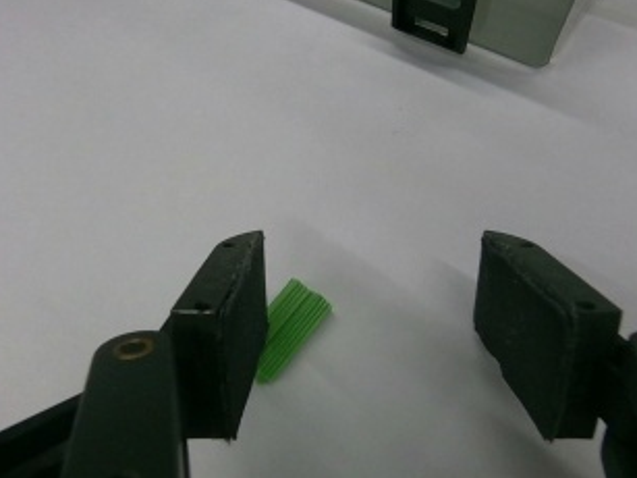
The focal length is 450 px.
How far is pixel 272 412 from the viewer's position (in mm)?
106

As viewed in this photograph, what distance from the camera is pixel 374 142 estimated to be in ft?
0.453

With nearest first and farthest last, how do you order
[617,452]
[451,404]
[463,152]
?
[617,452], [451,404], [463,152]

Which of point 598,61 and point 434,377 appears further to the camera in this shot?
point 598,61

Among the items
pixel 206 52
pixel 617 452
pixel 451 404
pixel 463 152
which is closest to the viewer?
pixel 617 452

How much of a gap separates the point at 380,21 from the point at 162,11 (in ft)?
0.290

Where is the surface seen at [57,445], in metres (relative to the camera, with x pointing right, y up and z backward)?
(-0.034, -0.027, -0.059)

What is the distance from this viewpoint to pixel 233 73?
0.160m

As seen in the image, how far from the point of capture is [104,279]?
0.421 feet

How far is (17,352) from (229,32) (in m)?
0.127

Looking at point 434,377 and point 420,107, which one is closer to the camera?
point 434,377

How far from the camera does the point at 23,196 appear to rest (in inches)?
5.76

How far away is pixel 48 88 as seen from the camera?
0.556 feet

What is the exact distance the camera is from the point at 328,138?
141mm

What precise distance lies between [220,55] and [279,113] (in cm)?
3.9

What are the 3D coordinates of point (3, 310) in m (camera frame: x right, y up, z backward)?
(-0.088, -0.020, -0.128)

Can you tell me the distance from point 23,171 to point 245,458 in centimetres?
11.9

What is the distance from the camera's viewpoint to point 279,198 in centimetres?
13.3

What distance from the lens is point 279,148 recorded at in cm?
14.2

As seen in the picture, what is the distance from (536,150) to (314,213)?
67 mm

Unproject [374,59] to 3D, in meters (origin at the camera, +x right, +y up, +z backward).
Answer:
(0.020, 0.062, -0.154)

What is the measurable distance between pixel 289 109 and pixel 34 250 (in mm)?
89

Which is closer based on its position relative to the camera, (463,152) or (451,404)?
(451,404)
